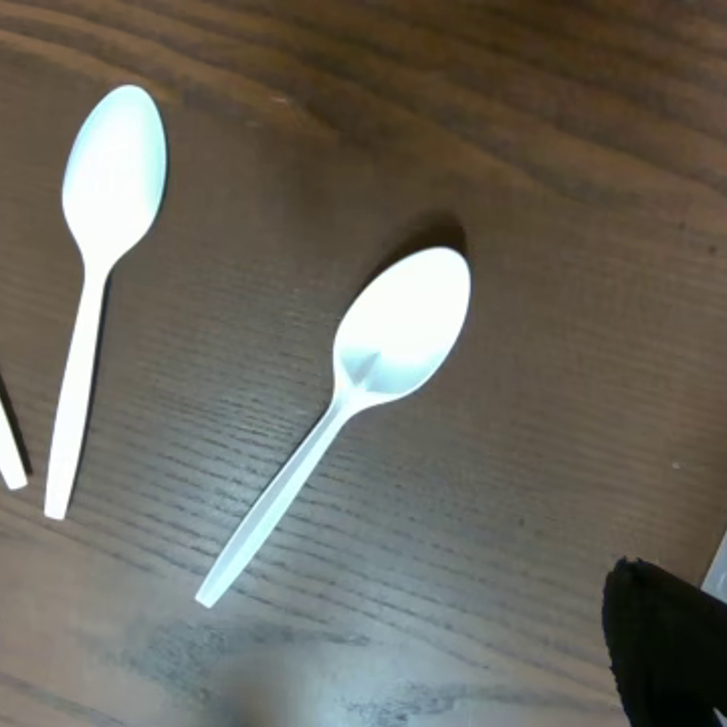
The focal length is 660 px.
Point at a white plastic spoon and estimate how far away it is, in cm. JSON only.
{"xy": [402, 322], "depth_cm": 22.8}
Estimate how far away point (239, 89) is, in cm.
23.3
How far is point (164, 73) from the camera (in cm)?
23.5
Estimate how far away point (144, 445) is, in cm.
25.8
